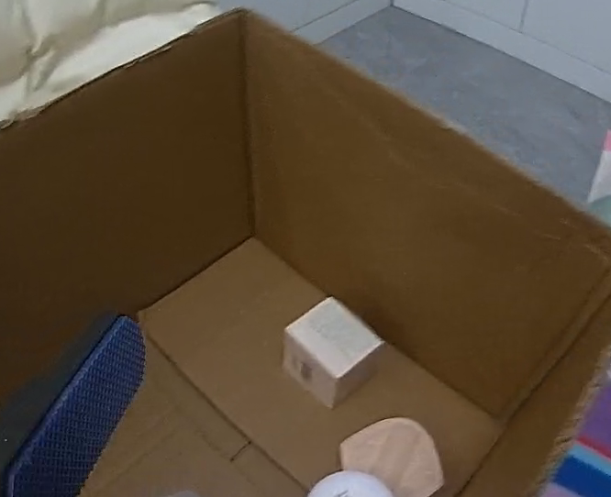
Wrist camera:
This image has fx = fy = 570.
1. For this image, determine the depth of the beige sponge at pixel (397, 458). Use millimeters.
351 mm
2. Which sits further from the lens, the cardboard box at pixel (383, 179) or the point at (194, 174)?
the point at (194, 174)
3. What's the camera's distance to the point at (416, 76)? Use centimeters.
134.9 cm
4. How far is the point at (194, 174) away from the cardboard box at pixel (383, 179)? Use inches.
5.4 in
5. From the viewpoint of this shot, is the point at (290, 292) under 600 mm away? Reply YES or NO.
YES
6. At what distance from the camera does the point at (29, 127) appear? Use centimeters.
26.5 cm
